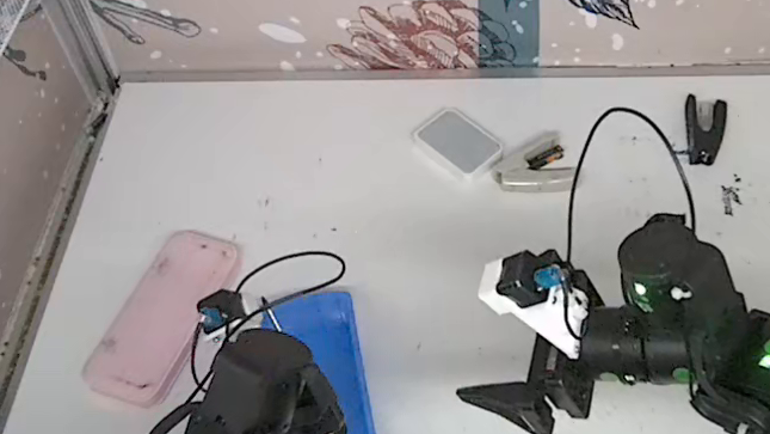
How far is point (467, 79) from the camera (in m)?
1.270
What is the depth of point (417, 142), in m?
1.132
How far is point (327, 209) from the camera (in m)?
1.097
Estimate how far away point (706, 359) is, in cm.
59.6
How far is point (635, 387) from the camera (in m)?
0.666
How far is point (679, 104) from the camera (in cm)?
118.6
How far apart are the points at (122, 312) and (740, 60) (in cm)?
90.0
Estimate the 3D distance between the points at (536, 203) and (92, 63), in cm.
65.5
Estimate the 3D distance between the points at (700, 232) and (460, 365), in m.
0.349
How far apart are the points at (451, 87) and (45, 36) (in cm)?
55.4
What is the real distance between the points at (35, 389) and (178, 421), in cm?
43.1
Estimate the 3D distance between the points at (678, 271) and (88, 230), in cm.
80.7
